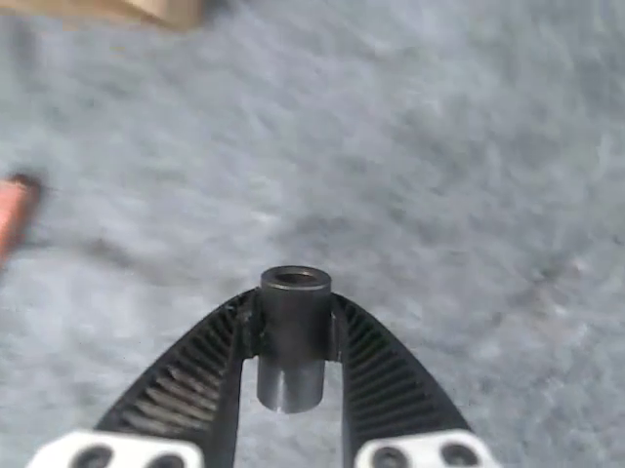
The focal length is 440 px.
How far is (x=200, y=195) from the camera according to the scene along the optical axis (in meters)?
0.131

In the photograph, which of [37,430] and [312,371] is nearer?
[312,371]

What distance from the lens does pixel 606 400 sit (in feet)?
0.497

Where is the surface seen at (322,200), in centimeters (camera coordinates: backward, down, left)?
(-13.1, -1.0, 0.0)

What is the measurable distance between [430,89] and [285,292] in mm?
69

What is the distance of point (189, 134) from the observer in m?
0.126

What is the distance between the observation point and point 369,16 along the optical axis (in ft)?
0.384

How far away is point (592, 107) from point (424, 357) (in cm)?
9.0

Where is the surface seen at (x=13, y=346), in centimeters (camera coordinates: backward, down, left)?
(-14.5, 3.7, 10.2)

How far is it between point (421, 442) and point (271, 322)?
4.8cm

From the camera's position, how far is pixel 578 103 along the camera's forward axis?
0.404 ft

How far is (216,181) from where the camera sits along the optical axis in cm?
13.0

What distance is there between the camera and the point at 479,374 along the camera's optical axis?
0.148 meters

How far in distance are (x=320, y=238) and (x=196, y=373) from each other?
0.058 m

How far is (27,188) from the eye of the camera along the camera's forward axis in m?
0.130

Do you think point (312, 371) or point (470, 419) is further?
point (470, 419)

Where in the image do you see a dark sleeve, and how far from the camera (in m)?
(291, 341), 0.111 m
